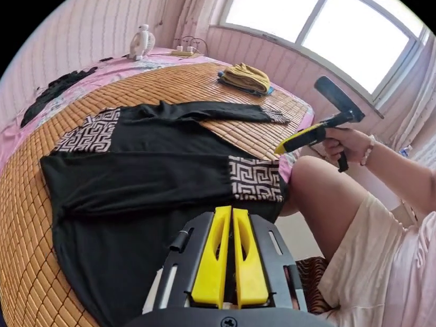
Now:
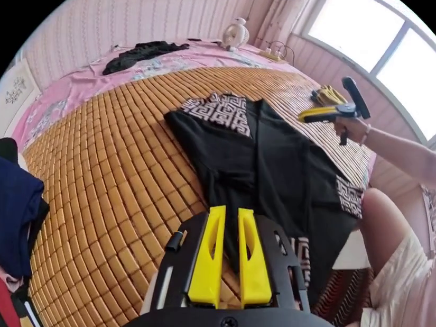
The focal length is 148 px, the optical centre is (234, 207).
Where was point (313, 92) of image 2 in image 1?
[220, 74]
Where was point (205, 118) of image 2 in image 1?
[71, 149]
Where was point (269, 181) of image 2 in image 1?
[118, 198]
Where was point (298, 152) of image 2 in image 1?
[171, 145]
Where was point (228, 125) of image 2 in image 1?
[87, 148]
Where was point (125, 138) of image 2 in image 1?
[21, 196]
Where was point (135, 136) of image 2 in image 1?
[25, 191]
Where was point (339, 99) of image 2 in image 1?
[254, 73]
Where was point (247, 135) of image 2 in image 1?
[105, 150]
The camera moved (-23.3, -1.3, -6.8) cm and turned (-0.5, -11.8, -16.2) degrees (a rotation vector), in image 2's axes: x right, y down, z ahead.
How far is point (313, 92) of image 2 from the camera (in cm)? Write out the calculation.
In image 1: (220, 74)
Lens distortion: too large to triangulate
Depth by eye ≈ 66.4 cm
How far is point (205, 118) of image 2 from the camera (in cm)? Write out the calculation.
In image 1: (71, 149)
Lens distortion: too large to triangulate
Depth by eye ≈ 36.6 cm
